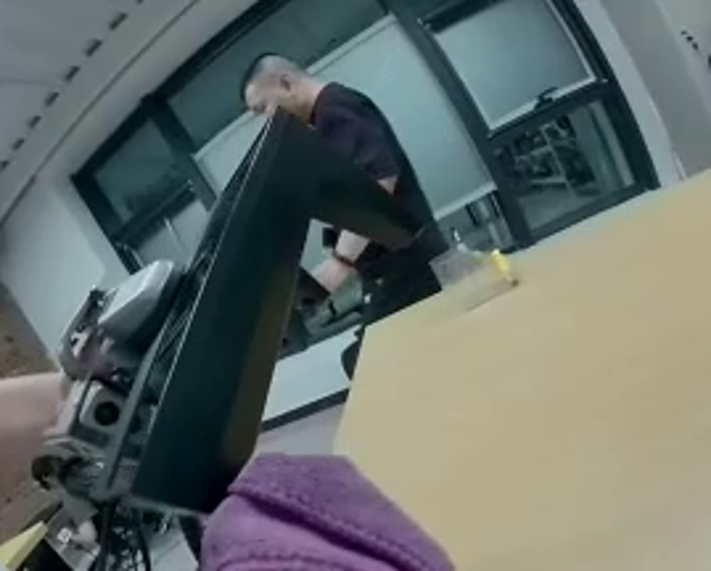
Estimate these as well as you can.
Which has more distance from the camera: pixel (503,252) or pixel (91,405)? Reply in plain English.
pixel (503,252)
Now find how far pixel (59,418) is from pixel (461,508). Reply in plain English.
Around 34.9 cm.
Which of pixel (411,426) or pixel (167,236) is the shorter distance from the camera? Reply in plain English.
Pixel (411,426), I think.
Is distance camera to pixel (461,508) smaller than 81 cm? Yes or no?
Yes
distance camera pixel (59,418)
Reply in plain English.
About 23.2 cm from the camera.
Range to pixel (270,535)? Reply in plain English.
Approximately 8.5 cm.
